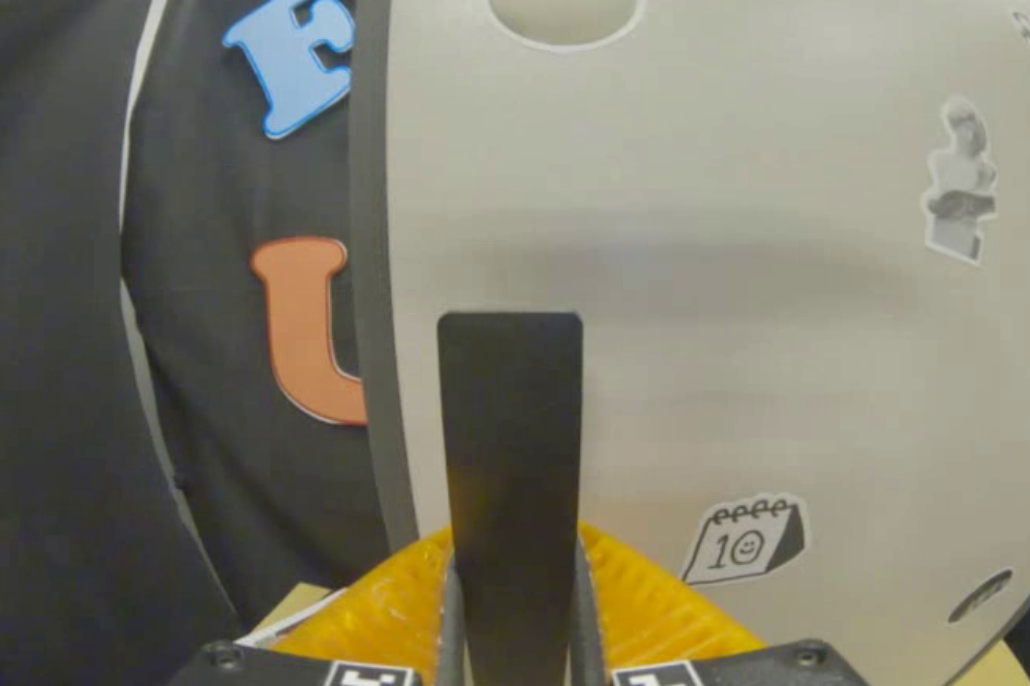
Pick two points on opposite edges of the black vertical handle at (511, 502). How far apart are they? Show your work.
True size: about 2.8 cm
Edges: (450, 502), (576, 502)
Size in the image = 576 - 450 = 126 px
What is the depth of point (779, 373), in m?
0.143
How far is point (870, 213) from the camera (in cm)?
12.6
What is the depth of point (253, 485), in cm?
76.7
